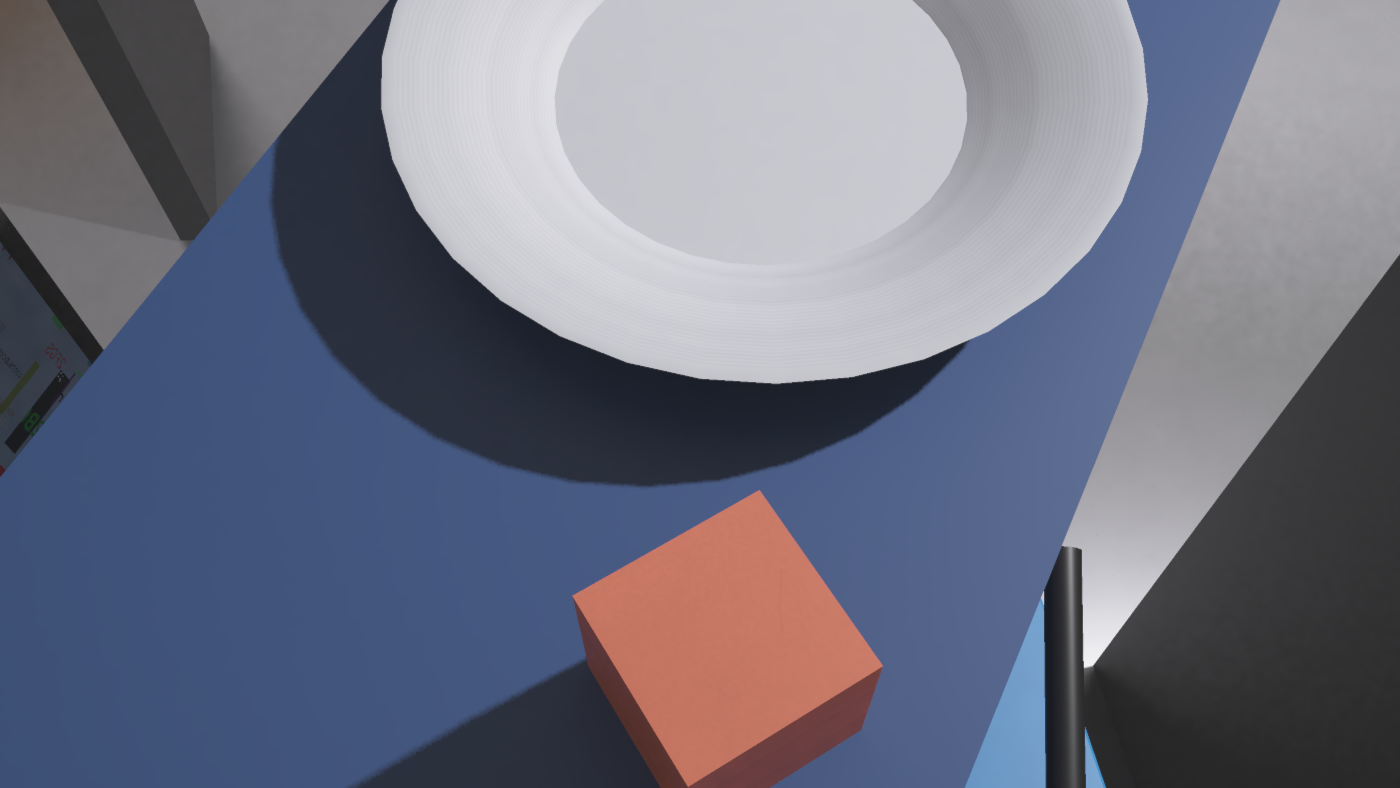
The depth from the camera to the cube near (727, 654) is 213 mm.
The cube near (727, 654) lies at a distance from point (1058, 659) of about 618 mm.
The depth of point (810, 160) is 297 mm.
